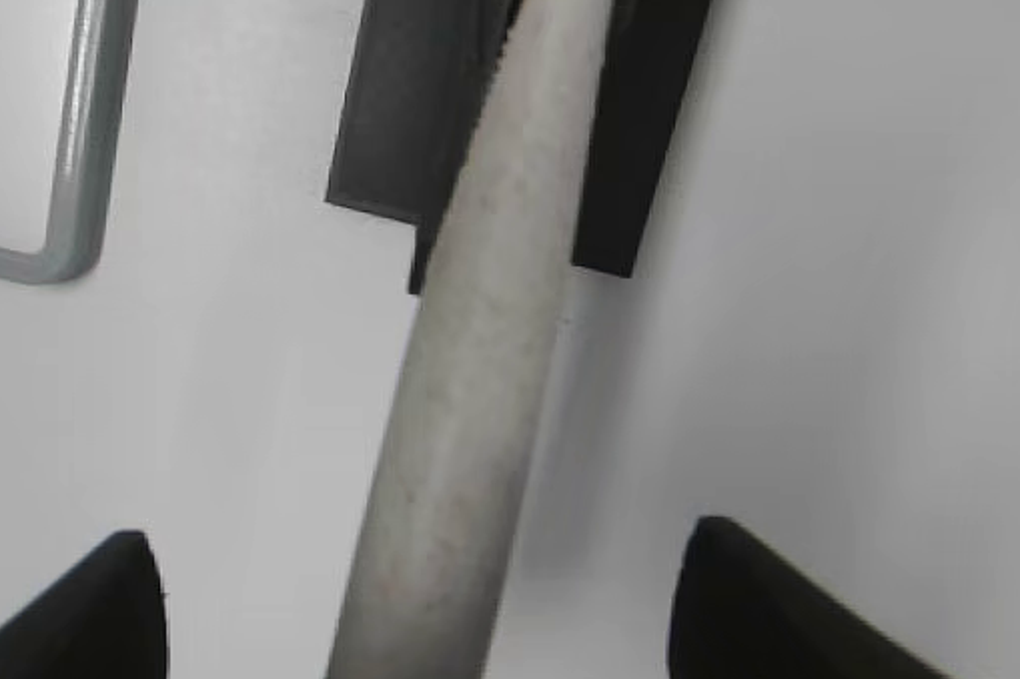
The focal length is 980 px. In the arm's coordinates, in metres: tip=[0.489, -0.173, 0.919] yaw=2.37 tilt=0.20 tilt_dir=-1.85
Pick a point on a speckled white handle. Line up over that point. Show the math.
Speckled white handle: pixel (467, 441)
Going straight down, the gripper lands at: (420, 607)
Error right in the picture ≈ 0.005 m
Error up in the picture ≈ 0.023 m
Picture right, in the arm's axes = (cos(yaw), sin(yaw)) = (cos(2.37), sin(2.37)) = (-0.717, 0.697)
Picture up, in the arm's axes = (-sin(yaw), cos(yaw)) = (-0.697, -0.717)
Move = error right × picture right + error up × picture up = 0.005 × (-0.717, 0.697) + 0.023 × (-0.697, -0.717) = (-0.020, -0.013) m
Target = tip + move = (0.489, -0.173) + (-0.020, -0.013) = (0.469, -0.186) m
Length of the move = √((-0.020)² + (-0.013)²) = 0.024 m
Lined up to begin with (within 0.02 m)? 0.024 ≥ 0.02, so no
